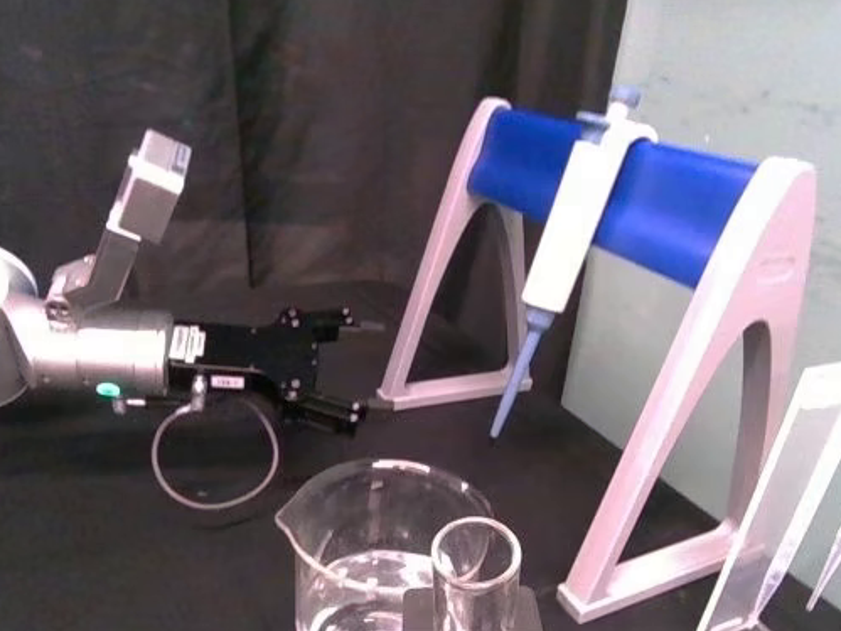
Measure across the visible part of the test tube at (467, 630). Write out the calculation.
Actual size ≈ 1.6 cm
Edges: (435, 630), (511, 630)
Apparent size = 511 - 435 = 76 px
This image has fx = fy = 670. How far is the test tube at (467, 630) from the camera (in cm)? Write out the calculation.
Distance from the camera = focal length × actual size / apparent size = 670 × 1.6 / 76 = 14.1 cm
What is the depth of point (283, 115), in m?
0.803
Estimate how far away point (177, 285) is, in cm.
83.8
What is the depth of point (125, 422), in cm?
56.5
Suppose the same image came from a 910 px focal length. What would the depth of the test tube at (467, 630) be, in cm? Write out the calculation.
Distance from the camera = focal length × actual size / apparent size = 910 × 1.6 / 76 = 19.2 cm
